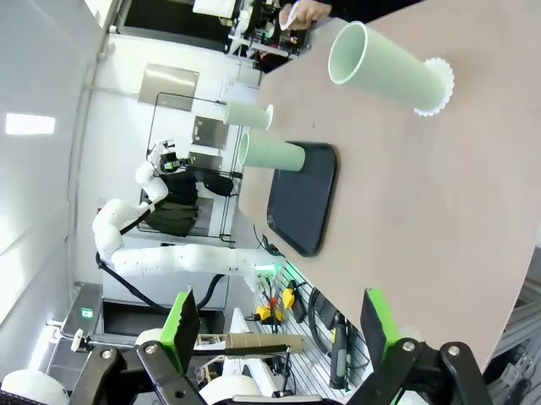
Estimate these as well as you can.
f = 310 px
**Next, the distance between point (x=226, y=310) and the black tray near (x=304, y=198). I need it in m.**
4.29 meters

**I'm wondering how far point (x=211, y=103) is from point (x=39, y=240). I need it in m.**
3.06 meters

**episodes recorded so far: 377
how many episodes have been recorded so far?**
377 episodes have been recorded so far.

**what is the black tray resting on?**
it's resting on the light brown table.

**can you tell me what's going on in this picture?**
it's a sideways view of a robot workspace with pale green cups and a black tray on a light brown table, a white robot arm behind it, and black and green gripper fingers at the bottom edge.

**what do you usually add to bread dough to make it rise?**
yeast

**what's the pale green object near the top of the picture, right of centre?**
a cup

